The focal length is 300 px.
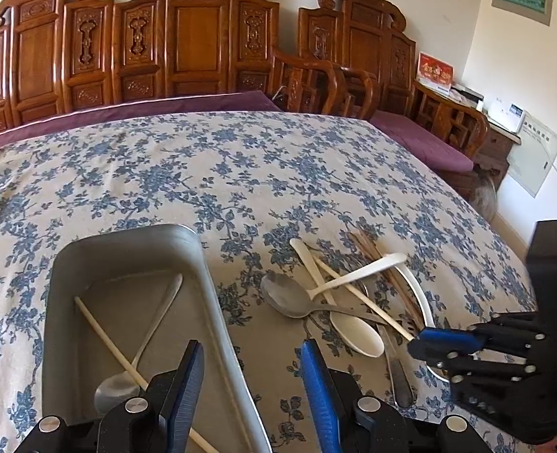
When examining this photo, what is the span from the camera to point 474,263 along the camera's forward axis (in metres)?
0.37

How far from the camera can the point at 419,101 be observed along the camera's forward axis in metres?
1.44

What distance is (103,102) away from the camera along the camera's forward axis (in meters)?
1.03

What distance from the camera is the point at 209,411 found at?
6.84 inches

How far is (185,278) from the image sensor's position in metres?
0.26

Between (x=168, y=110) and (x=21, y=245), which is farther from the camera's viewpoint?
(x=168, y=110)

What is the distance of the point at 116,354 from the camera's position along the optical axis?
187 mm

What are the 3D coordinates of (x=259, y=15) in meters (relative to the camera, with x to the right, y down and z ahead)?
(-0.060, -0.949, 1.096)

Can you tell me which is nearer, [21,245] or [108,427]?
[108,427]

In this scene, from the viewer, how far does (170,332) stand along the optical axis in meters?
0.22

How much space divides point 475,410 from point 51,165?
615mm

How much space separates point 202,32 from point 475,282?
1279 mm

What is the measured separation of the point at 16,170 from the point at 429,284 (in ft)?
2.20

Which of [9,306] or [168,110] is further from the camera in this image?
[168,110]

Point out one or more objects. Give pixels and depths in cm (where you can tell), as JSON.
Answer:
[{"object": "grey rectangular metal tray", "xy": [221, 334]}, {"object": "blue-floral-clothed tabletop", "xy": [166, 170], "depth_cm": 41.2}, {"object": "pale chopstick", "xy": [124, 362], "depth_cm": 18.3}]

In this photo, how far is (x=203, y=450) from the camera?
150 mm

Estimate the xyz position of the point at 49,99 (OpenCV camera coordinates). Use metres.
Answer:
(-0.933, -0.590, 0.914)

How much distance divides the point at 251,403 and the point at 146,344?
11.2cm
